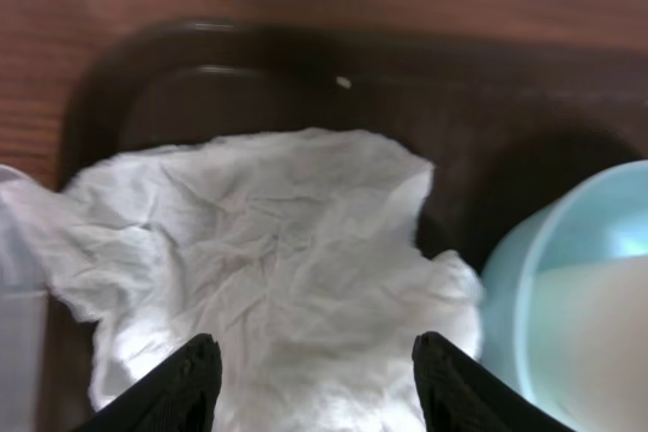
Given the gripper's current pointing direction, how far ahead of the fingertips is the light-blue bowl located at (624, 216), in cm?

7.3

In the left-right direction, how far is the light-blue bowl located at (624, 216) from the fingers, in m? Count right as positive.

0.129

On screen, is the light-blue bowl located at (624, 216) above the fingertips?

yes

